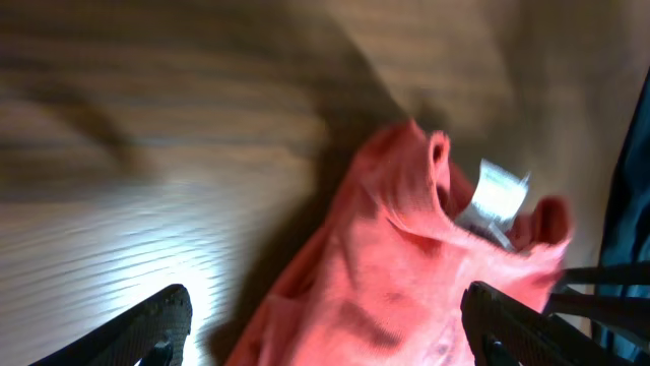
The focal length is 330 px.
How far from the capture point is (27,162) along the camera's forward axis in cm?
10.4

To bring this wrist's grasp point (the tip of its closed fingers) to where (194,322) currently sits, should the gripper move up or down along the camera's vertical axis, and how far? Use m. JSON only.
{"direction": "down", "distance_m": 0.028}

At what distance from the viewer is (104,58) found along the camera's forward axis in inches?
4.26

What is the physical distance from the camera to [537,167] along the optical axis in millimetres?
281

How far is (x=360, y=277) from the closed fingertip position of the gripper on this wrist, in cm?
6.0

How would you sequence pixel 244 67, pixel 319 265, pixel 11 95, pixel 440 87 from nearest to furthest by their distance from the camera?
pixel 11 95 → pixel 244 67 → pixel 319 265 → pixel 440 87

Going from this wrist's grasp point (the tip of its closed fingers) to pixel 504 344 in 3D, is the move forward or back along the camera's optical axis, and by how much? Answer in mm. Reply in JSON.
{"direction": "back", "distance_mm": 20}

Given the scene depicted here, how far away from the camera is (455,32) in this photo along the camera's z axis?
0.631 ft

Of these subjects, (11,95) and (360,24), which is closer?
(11,95)

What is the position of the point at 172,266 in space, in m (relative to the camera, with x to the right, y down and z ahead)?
(-0.064, 0.034, 0.136)

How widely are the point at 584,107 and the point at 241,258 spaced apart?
13.17 inches

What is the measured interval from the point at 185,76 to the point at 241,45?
25 mm

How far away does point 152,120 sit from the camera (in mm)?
120

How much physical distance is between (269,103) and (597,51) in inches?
12.50

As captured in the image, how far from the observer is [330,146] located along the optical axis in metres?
0.164

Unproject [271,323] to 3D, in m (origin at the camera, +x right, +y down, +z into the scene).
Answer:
(-0.025, 0.063, 0.149)

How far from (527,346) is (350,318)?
0.095 meters

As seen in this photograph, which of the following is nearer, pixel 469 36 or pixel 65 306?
pixel 65 306

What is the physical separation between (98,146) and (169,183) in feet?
0.086

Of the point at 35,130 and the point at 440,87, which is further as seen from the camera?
the point at 440,87

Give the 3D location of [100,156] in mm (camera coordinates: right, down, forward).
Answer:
(-79, -10, 114)

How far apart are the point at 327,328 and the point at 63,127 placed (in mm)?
127

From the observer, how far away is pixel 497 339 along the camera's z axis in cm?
7.8

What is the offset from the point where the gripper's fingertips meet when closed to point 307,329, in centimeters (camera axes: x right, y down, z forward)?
(-0.8, 3.1, 5.1)

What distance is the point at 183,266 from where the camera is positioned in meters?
0.138

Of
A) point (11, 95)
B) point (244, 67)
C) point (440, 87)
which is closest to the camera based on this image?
point (11, 95)

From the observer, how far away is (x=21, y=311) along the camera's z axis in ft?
0.367
